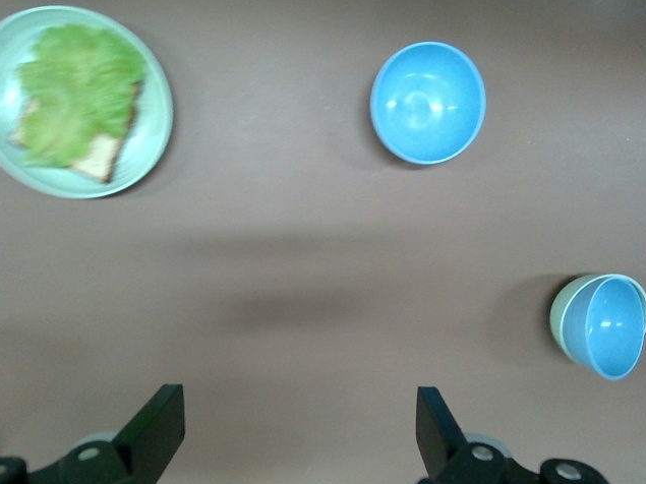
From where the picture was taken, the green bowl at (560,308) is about 53.7 centimeters away.
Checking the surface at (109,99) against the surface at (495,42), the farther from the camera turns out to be the surface at (495,42).
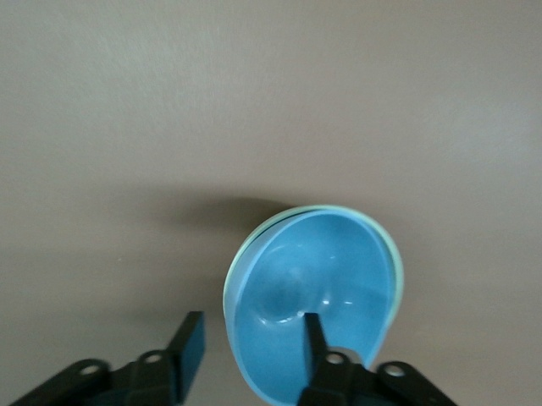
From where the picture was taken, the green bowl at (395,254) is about 25.2 centimeters away.
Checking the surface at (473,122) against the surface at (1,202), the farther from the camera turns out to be the surface at (473,122).
